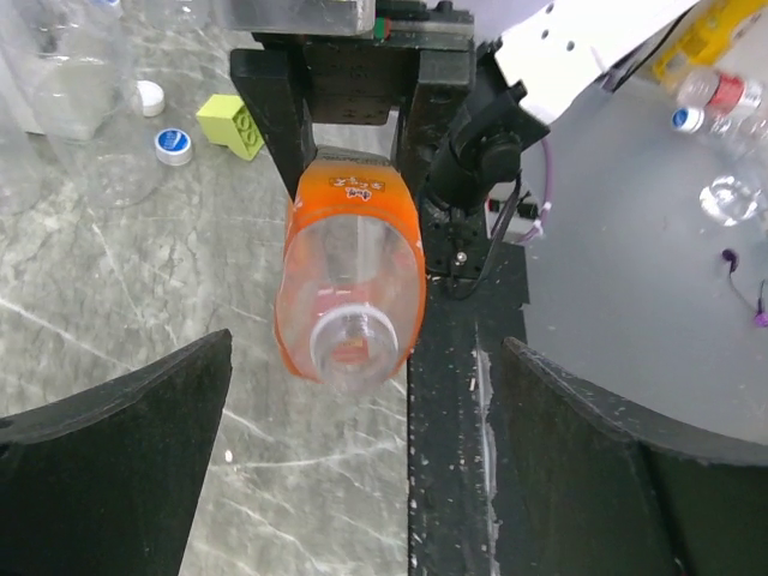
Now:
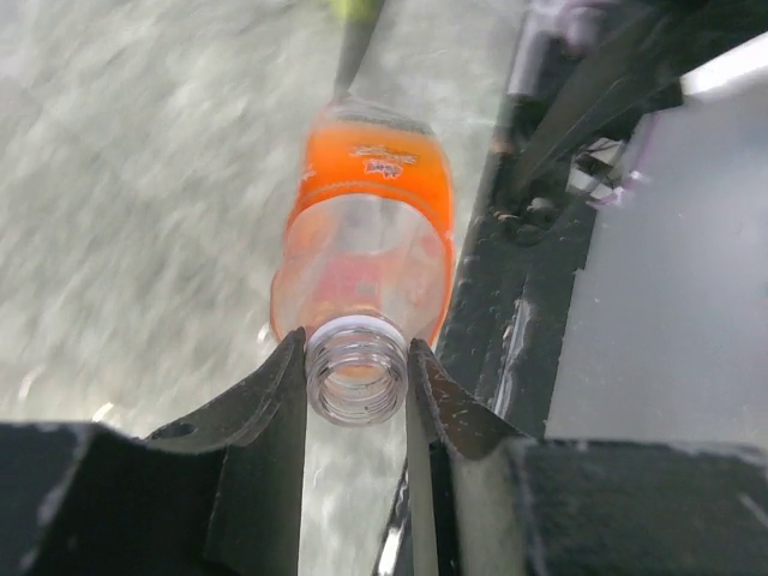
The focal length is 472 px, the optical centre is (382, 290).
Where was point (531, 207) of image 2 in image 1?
[458, 262]
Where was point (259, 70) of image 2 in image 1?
[175, 217]
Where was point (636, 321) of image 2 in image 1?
[598, 335]
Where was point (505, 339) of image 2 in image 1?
[473, 391]
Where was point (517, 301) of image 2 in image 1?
[474, 351]
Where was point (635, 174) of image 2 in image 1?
[547, 205]
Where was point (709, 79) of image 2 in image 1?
[555, 110]
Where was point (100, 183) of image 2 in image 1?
[42, 357]
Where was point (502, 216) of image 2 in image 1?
[435, 278]
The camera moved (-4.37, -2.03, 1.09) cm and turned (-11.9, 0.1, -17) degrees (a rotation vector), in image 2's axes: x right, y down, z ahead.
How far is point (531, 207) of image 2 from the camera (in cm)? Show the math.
Same point in image 1: (458, 262)
Lens distortion: small
With the camera's turn undone = (458, 262) rotated by (11.9, -0.1, 17) degrees = (479, 187)
Shift in x = 479 − 531 = -52 px
Pixels from centre = 479 − 382 = 97 px
Depth = (focal length × move right − pixels from centre × move ahead) ÷ shift = (472 × (-4.37) − 97 × 1.09) ÷ (-52) = (-2062.64 − 105.73) ÷ (-52) = -2168.37 ÷ (-52) = 41.7 cm
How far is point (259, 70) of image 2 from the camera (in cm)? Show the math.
Same point in image 1: (175, 217)
Lens distortion: small
With the camera's turn undone = (175, 217) rotated by (11.9, -0.1, 17) degrees = (207, 50)
Shift in x = 207 − 259 = -52 px
Pixels from centre = 207 − 382 = -175 px
Depth = (focal length × move right − pixels from centre × move ahead) ÷ shift = (472 × (-4.37) − (-175) × 1.09) ÷ (-52) = (-2062.64 − (-190.75)) ÷ (-52) = -1871.89 ÷ (-52) = 36.0 cm
